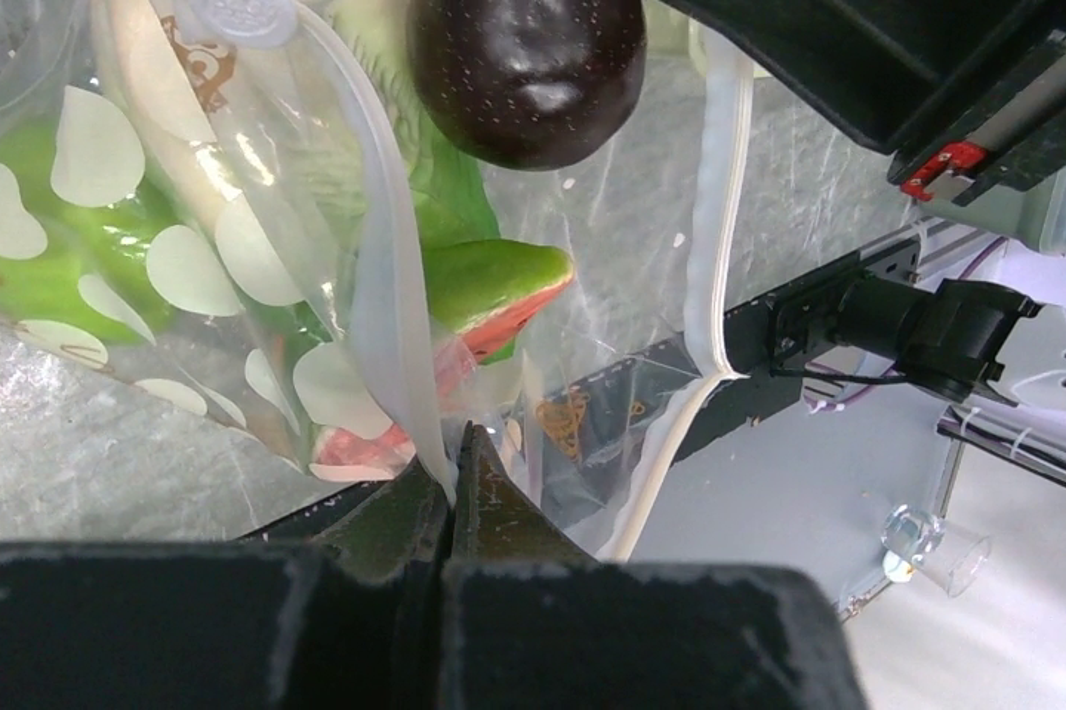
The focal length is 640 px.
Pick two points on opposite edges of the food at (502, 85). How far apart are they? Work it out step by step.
Physical size ~ 5.9 cm
Edges: (415, 85), (641, 85)
Apparent size = 641 - 415 = 226 px
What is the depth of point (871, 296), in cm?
53.0
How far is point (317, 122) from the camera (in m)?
0.15
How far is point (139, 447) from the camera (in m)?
0.30
